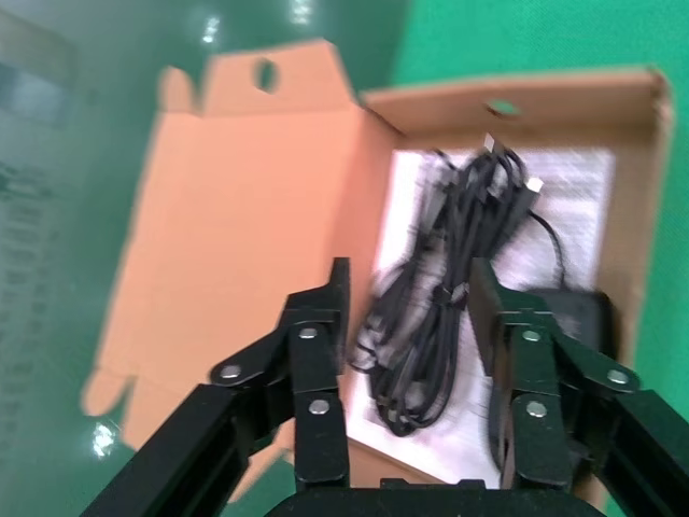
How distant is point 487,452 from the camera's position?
0.843ft

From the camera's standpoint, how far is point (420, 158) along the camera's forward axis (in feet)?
1.035

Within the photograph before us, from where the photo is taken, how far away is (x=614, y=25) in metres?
0.246

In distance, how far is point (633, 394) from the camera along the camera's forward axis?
9.4cm

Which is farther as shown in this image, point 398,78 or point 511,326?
point 398,78

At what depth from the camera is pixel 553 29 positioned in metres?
0.269

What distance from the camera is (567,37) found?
0.860ft

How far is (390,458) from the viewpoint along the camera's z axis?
297 mm

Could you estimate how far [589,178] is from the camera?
0.243 metres

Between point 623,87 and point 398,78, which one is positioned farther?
point 398,78

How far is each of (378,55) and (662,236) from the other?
0.787 feet

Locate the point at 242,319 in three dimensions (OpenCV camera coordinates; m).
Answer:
(-0.073, 0.044, 0.347)

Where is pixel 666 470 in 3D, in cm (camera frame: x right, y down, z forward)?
(5.9, 3.9, 8.0)

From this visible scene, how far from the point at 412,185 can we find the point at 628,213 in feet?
0.443

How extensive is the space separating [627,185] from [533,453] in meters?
0.200

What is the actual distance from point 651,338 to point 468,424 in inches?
4.31

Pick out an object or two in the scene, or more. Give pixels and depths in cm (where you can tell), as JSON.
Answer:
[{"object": "white printed sheet", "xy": [572, 178], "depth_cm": 24.9}, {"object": "thin black data cable", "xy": [445, 280]}]

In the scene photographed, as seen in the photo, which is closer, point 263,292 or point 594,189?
point 594,189
